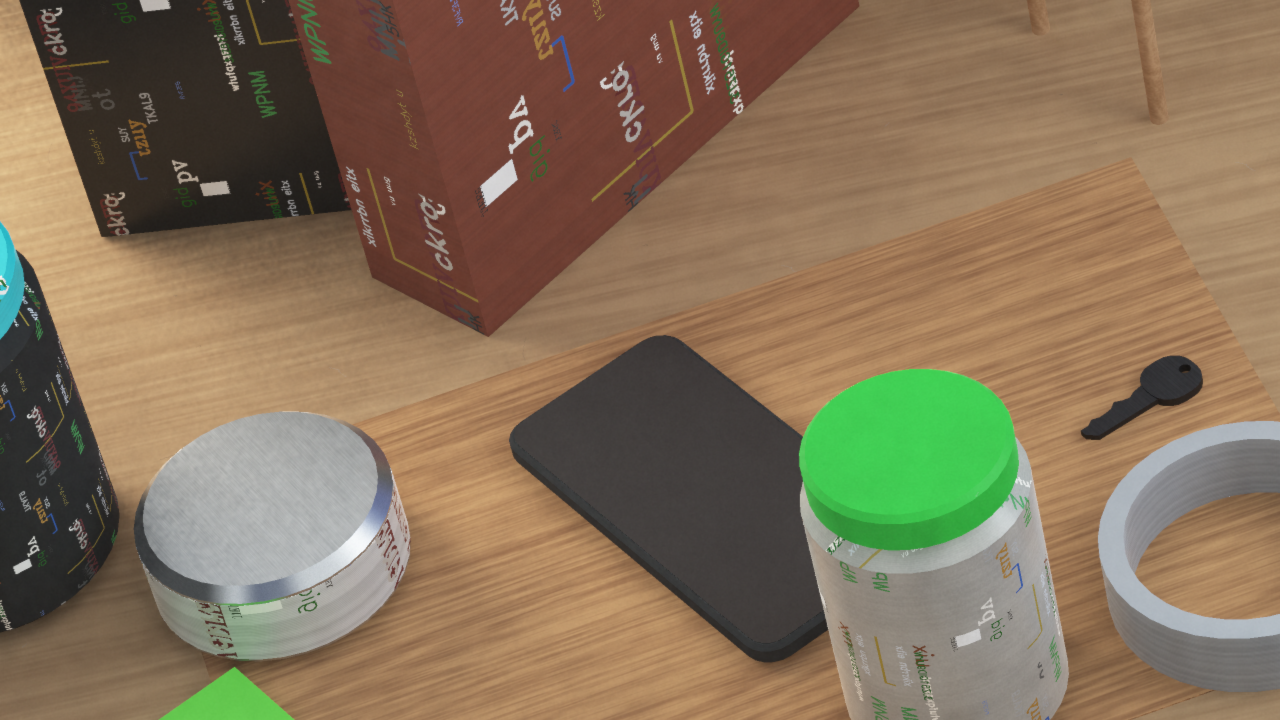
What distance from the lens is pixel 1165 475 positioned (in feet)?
5.461

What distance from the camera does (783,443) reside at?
1724mm

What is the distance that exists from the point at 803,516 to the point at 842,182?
10.38 inches

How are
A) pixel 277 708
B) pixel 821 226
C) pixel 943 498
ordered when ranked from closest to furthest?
pixel 943 498
pixel 277 708
pixel 821 226

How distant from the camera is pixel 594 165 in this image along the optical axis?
1.805 m

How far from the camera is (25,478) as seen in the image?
1.699 metres

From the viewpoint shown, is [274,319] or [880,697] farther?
[274,319]

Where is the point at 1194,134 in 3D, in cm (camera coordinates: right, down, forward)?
(18.7, -7.6, 180.6)

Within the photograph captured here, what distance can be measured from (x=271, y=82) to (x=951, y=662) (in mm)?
368

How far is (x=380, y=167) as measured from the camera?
1.774m

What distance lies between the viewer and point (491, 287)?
1.788m

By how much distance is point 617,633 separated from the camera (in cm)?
168.9

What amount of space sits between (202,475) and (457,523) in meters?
0.084

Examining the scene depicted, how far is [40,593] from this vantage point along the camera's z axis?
1.728 meters

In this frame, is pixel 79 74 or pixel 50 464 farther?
pixel 79 74

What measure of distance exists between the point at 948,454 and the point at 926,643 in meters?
0.059

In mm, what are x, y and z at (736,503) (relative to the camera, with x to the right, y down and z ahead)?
(31, 46, 1708)
